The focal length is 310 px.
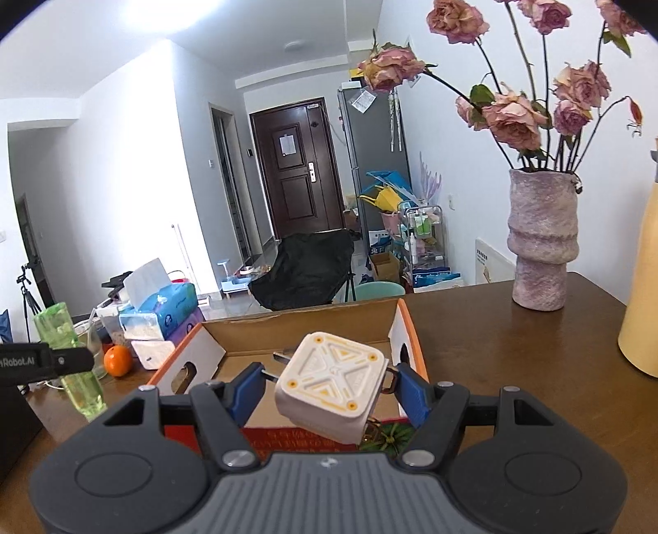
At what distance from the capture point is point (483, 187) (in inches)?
47.35

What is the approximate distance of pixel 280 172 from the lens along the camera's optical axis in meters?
4.408

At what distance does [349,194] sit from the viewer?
14.775ft

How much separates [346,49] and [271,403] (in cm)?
440.4

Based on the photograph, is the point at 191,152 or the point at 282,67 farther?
the point at 282,67

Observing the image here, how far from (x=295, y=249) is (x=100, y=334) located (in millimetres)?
1361

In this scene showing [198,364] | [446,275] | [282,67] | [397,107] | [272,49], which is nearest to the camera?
[198,364]

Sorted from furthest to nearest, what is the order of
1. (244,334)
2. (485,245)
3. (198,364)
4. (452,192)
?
1. (452,192)
2. (485,245)
3. (244,334)
4. (198,364)

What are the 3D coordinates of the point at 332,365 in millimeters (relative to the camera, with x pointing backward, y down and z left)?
(-127, 29, -1)

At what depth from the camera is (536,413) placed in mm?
69

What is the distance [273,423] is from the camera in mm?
348

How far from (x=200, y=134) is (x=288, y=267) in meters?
2.002

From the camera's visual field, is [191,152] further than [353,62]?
No

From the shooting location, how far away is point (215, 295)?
2.878 meters

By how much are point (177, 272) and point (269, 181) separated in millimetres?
2394

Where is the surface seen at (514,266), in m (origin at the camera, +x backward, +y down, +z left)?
(-1.012, -0.115, -0.698)

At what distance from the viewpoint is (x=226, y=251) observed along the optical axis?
3.152 metres

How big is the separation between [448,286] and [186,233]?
2.297 metres

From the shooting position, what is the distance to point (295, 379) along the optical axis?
12.1 centimetres

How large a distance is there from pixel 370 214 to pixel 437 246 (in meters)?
1.152

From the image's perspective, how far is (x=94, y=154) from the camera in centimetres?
224.5

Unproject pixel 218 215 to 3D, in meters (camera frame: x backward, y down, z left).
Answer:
(-3.023, -0.863, 1.193)

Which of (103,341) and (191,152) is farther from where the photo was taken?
(191,152)
